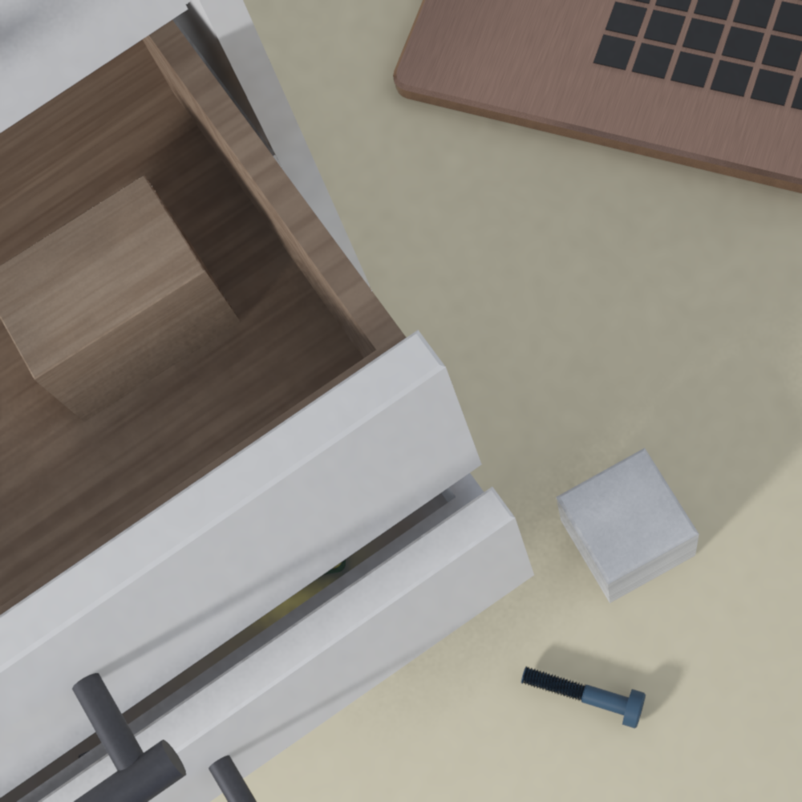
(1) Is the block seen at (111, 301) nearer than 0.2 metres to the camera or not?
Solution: nope
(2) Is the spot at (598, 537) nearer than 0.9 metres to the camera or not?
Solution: yep
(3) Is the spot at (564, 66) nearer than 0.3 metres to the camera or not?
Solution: nope
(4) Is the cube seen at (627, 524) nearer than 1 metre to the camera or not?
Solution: yep
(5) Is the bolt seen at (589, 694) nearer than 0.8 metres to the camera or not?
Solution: yep
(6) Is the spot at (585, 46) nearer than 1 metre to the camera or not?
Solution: yep
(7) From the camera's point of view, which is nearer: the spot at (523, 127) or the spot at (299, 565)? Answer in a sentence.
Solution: Pretty sure it's the spot at (299, 565).
